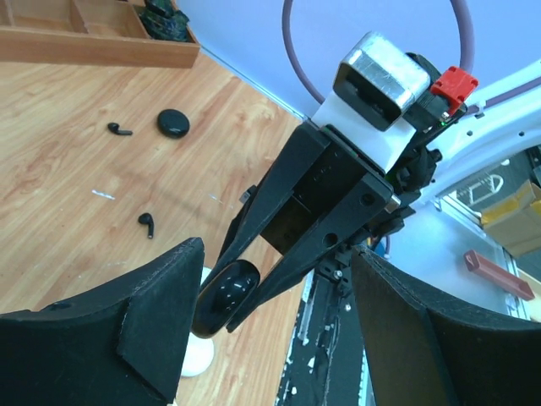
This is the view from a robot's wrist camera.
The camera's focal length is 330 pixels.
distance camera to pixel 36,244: 33.8 cm
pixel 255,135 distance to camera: 59.7 cm
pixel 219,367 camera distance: 36.9 cm
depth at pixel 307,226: 23.4 cm
